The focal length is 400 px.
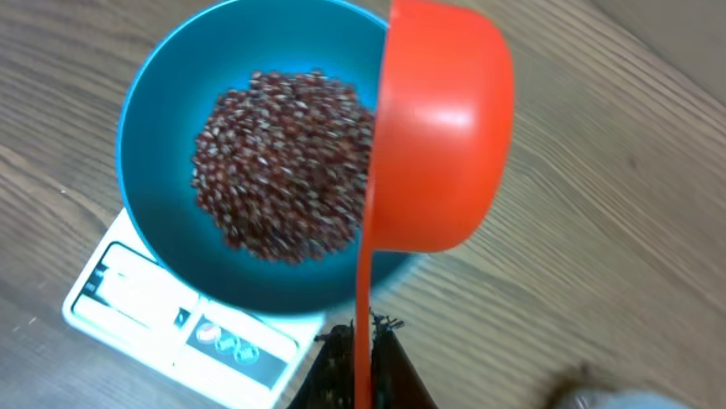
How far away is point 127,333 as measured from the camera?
0.26 metres

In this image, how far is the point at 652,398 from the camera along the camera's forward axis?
0.26 m

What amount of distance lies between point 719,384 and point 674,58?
0.960ft

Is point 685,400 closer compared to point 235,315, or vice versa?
point 235,315

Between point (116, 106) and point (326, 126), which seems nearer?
point (326, 126)

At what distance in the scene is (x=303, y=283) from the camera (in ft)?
0.77

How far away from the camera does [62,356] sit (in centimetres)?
27.2

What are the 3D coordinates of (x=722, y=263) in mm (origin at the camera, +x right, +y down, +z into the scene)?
(324, 53, 350)

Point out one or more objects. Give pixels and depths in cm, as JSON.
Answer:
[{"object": "scoop", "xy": [443, 127], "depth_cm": 9.3}, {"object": "bowl", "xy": [153, 141], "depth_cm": 21.3}]

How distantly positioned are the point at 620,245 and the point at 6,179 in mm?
468

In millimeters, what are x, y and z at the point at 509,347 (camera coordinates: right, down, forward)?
(117, 114, 317)

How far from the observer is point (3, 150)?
0.27 metres

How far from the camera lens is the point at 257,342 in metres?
0.27

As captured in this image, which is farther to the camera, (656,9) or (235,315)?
(656,9)

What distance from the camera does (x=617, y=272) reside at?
334 millimetres

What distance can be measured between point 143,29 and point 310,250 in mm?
205

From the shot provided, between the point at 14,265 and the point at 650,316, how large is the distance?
0.49 metres

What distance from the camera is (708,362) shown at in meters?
0.34
